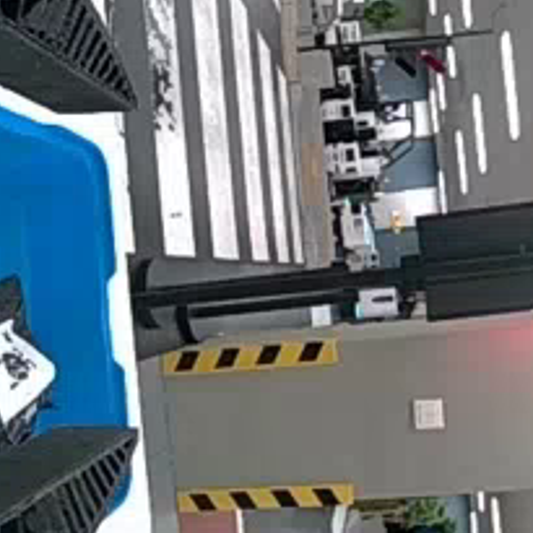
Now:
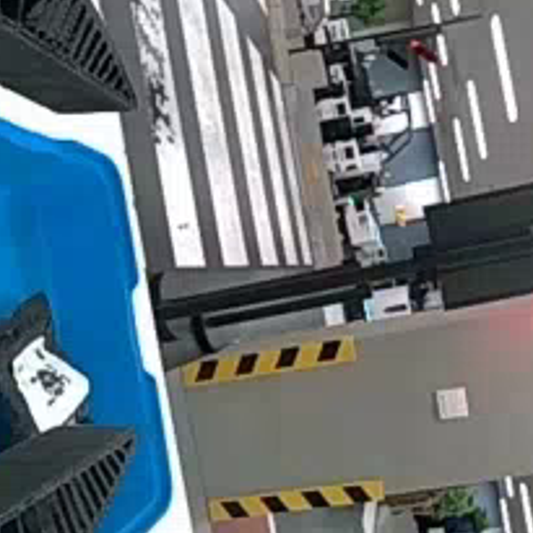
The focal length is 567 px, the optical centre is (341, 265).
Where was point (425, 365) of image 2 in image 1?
[405, 374]
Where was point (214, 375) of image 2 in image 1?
[194, 367]
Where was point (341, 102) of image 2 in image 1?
[347, 104]
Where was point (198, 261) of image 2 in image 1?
[188, 251]
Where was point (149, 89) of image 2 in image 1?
[153, 76]
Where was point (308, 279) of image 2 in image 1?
[296, 279]
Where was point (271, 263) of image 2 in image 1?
[262, 259]
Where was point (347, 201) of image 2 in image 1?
[343, 203]
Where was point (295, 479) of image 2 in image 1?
[265, 477]
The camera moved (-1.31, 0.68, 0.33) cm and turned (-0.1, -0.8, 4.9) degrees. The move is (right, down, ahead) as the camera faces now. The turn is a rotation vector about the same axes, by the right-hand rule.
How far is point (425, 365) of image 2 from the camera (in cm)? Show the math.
Match in image 1: (405, 374)
Lens distortion: small
Corrected for the turn = (405, 374) rotated by (0.1, 0.8, -4.9) degrees = (422, 367)
Disparity in x = 422 - 425 = -3 px, too small to triangulate
Estimated depth ~ 244.7 cm
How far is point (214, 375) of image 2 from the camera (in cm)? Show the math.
Match in image 1: (194, 367)
Lens distortion: small
Corrected for the turn = (194, 367) rotated by (0.1, 0.8, -4.9) degrees = (212, 377)
Disparity in x = 212 - 214 = -2 px, too small to triangulate
Estimated depth ~ 254.4 cm
